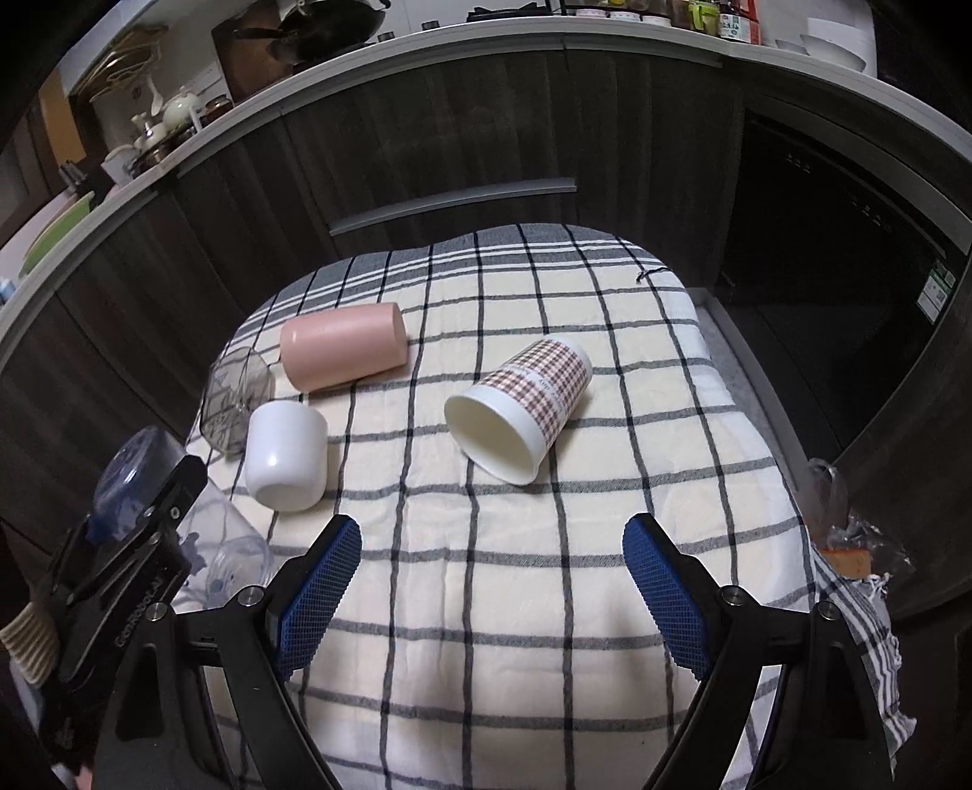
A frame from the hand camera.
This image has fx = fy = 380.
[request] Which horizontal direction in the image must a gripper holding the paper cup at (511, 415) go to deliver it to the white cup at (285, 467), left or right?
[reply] Left.
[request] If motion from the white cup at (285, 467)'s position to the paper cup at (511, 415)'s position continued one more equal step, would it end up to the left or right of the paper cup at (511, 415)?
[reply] Right.
